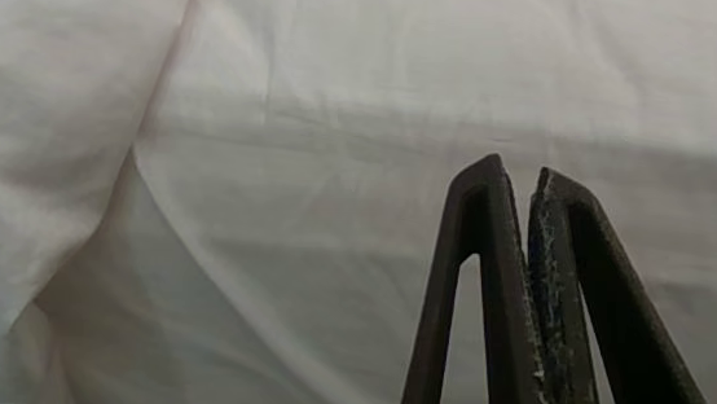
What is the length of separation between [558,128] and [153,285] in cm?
19.0

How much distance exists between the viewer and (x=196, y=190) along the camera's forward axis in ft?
1.164

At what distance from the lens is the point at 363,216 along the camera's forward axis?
13.59 inches

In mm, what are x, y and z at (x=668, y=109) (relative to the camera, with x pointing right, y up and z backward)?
(121, 36, -308)

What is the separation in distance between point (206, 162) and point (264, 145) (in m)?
0.026

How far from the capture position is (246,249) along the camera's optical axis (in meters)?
0.363

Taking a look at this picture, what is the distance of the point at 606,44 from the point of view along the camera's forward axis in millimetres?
325

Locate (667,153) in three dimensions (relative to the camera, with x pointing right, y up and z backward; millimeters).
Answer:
(119, 19, -305)

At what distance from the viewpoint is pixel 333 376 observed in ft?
1.286

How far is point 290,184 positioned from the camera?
0.347 metres

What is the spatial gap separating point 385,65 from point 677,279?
5.88 inches

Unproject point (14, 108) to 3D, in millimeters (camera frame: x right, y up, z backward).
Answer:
(-121, 33, -314)

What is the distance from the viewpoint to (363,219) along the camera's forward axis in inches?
13.61

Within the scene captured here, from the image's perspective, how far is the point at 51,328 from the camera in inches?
15.60

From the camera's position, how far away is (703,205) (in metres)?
0.311

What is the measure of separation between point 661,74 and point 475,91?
0.074 meters

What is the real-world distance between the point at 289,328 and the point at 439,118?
12.3cm

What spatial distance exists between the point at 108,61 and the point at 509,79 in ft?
0.507
